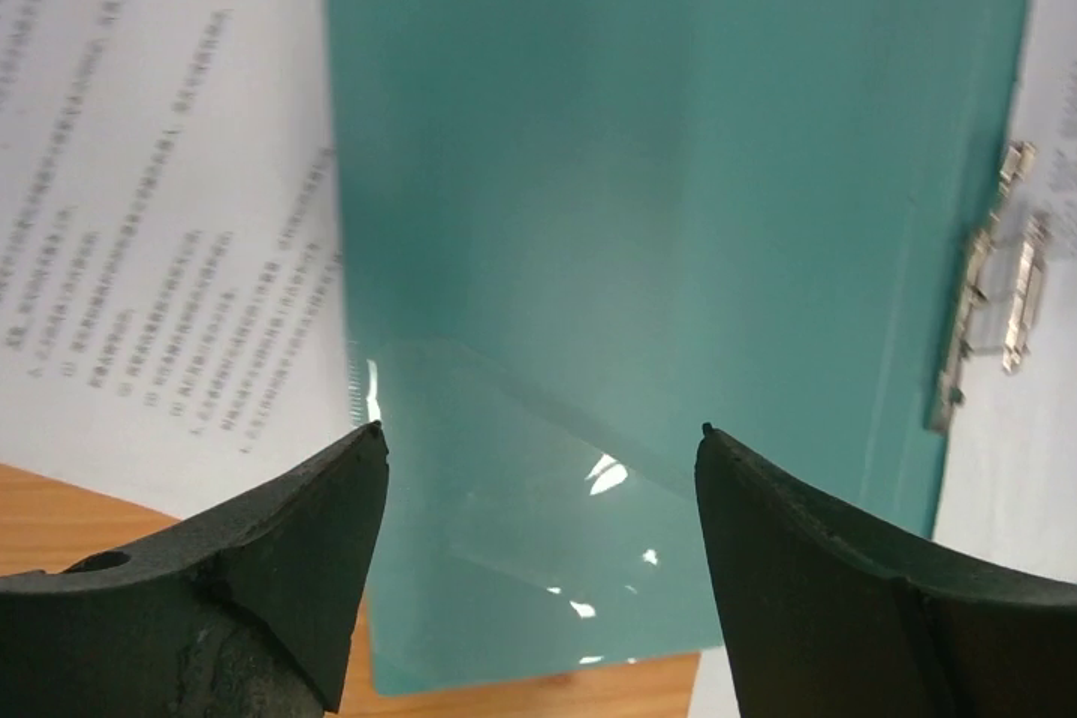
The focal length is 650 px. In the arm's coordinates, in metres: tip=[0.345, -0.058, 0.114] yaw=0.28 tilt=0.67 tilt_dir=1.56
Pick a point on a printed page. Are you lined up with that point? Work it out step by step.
Printed page: at (120, 323)
Going straight down, the gripper lands at: (479, 343)
Gap right in the picture ≈ -0.121 m
Gap up in the picture ≈ 0.012 m
Picture right, in the arm's axes = (cos(yaw), sin(yaw)) = (cos(0.28), sin(0.28)) = (0.961, 0.276)
Picture up, in the arm's axes = (-sin(yaw), cos(yaw)) = (-0.276, 0.961)
Move = gap right × picture right + gap up × picture up = -0.121 × (0.961, 0.276) + 0.012 × (-0.276, 0.961) = (-0.120, -0.022) m
Goal = tip + move = (0.345, -0.058) + (-0.120, -0.022) = (0.225, -0.080) m
Distance to move = √((-0.120)² + (-0.022)²) = 0.122 m
Lined up (within 0.02 m)? 0.122 ≥ 0.02, so no
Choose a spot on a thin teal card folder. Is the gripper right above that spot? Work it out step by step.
Thin teal card folder: at (669, 184)
Going straight down, the gripper lands at: (479, 343)
Gap right in the picture ≈ 0.072 m
Gap up in the picture ≈ 0.059 m
Picture right, in the arm's axes = (cos(yaw), sin(yaw)) = (cos(0.28), sin(0.28)) = (0.961, 0.276)
Picture up, in the arm's axes = (-sin(yaw), cos(yaw)) = (-0.276, 0.961)
Move = gap right × picture right + gap up × picture up = 0.072 × (0.961, 0.276) + 0.059 × (-0.276, 0.961) = (0.053, 0.077) m
Goal = tip + move = (0.345, -0.058) + (0.053, 0.077) = (0.398, 0.019) m
Distance to move = √(0.053² + 0.077²) = 0.093 m
Lined up (within 0.02 m)? 0.093 ≥ 0.02, so no
